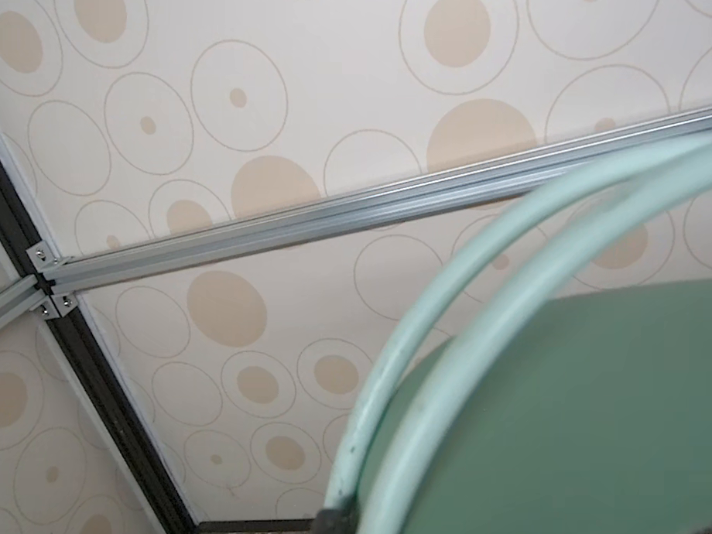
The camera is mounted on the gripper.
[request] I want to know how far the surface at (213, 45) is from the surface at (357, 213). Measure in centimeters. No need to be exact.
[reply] 21 cm
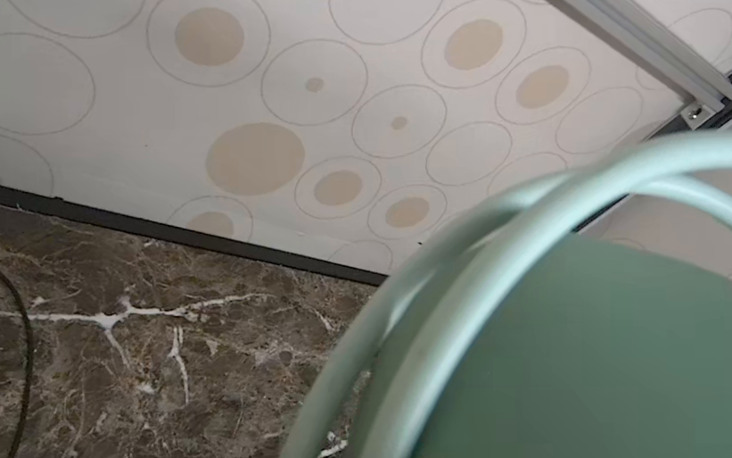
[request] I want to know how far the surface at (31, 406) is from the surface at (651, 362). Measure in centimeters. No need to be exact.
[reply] 49 cm
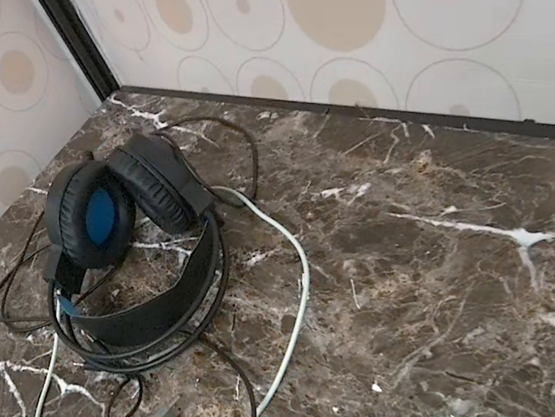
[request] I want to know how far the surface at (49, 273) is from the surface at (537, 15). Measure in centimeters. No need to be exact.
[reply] 46 cm
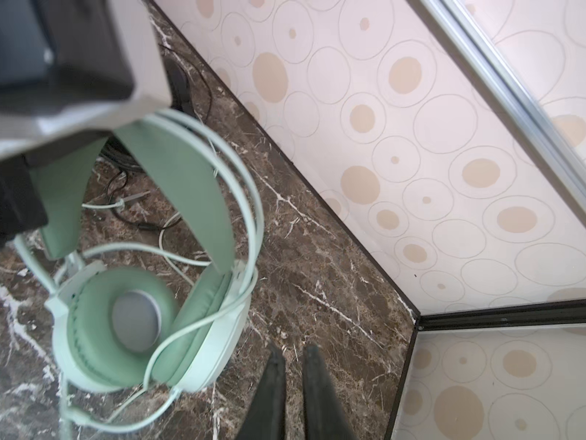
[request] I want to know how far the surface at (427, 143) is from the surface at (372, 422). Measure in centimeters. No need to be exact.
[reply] 55 cm
